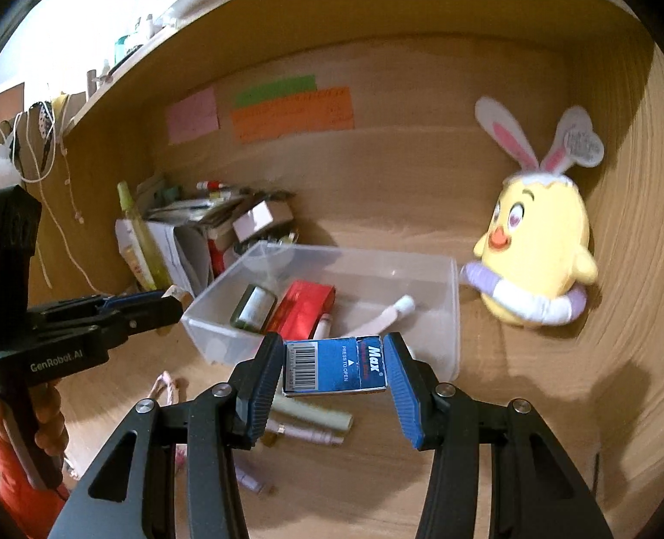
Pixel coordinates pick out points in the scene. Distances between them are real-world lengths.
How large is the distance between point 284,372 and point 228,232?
346mm

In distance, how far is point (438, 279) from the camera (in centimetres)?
29.4

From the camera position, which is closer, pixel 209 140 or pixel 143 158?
pixel 209 140

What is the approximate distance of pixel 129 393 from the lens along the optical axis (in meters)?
0.235

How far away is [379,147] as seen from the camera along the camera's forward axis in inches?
13.49

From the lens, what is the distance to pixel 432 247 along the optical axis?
15.51 inches

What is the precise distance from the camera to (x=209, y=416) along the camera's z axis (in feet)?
0.206

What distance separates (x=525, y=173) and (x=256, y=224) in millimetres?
367

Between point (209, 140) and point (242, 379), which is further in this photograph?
point (209, 140)

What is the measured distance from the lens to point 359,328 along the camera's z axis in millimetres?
298

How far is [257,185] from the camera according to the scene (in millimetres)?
437

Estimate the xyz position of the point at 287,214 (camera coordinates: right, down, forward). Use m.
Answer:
(-0.072, -0.089, 0.426)

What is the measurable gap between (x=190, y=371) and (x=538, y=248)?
1.319 ft

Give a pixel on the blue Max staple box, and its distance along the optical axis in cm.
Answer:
(336, 367), 11.3 cm

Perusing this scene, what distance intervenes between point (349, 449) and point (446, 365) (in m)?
0.107

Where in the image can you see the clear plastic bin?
(448, 333)

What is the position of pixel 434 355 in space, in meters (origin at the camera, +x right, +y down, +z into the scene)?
(0.109, 0.091, 0.258)

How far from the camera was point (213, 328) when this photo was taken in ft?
0.734
